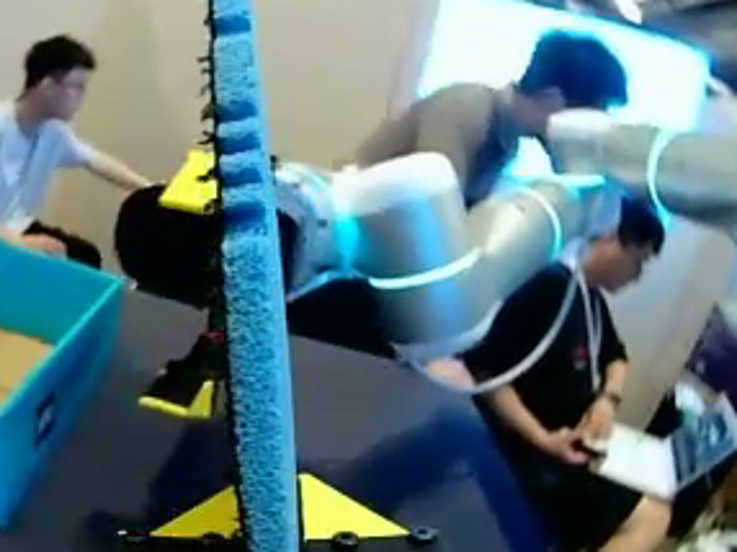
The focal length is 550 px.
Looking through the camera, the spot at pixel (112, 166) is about 1.8 m away.
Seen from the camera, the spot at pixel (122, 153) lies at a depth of 2.4 m.
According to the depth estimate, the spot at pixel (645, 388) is 2.5 m from the camera.
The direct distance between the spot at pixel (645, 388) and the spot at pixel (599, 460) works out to 1.4 m.
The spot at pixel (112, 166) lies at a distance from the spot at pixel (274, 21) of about 1.0 m.
